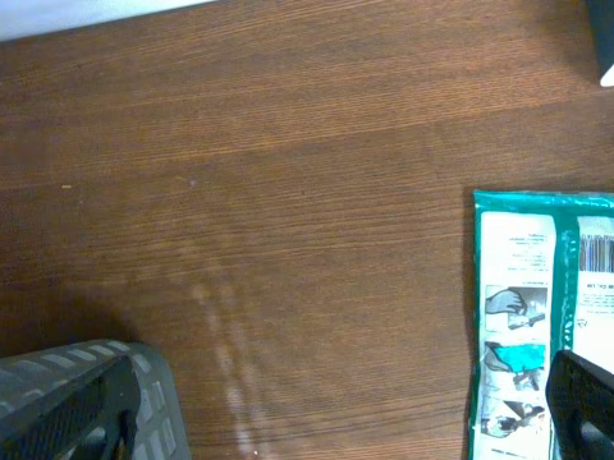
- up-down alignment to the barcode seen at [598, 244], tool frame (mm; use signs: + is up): -90
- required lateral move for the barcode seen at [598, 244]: right
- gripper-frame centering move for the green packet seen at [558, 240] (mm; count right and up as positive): [+178, -87]
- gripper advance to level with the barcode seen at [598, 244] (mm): 234
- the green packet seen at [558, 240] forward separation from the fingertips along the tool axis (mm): 236
